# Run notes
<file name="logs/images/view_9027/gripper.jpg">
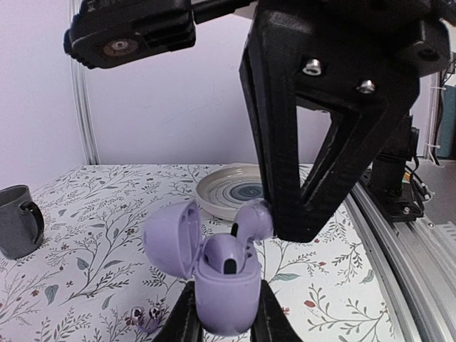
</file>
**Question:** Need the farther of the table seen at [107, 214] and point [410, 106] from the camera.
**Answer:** The table seen at [107, 214].

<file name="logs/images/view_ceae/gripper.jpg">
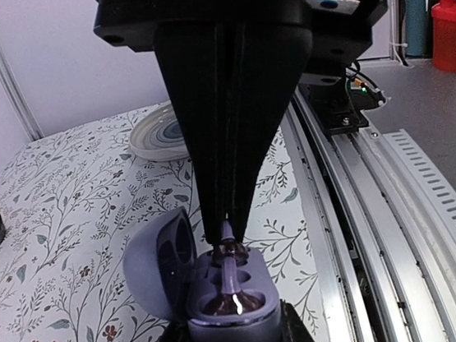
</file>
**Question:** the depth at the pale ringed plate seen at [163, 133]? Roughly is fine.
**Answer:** 46 centimeters.

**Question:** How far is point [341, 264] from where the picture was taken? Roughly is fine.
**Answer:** 22 centimeters.

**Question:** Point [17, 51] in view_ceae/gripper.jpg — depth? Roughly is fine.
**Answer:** 57 centimeters.

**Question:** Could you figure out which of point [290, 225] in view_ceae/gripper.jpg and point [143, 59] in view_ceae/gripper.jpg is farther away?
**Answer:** Point [143, 59] in view_ceae/gripper.jpg.

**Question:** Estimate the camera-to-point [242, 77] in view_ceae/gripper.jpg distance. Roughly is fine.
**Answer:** 8 centimeters.

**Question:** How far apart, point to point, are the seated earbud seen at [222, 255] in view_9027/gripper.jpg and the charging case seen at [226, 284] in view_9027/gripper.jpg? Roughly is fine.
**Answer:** 1 centimeter.

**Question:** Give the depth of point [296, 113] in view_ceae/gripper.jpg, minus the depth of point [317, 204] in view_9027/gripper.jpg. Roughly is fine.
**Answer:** 39 centimeters.

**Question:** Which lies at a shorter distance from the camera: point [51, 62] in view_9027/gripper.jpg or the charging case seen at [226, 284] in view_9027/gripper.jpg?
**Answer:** The charging case seen at [226, 284] in view_9027/gripper.jpg.

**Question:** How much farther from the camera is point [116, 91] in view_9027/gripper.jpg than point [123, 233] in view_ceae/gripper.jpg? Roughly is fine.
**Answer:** 33 centimeters.

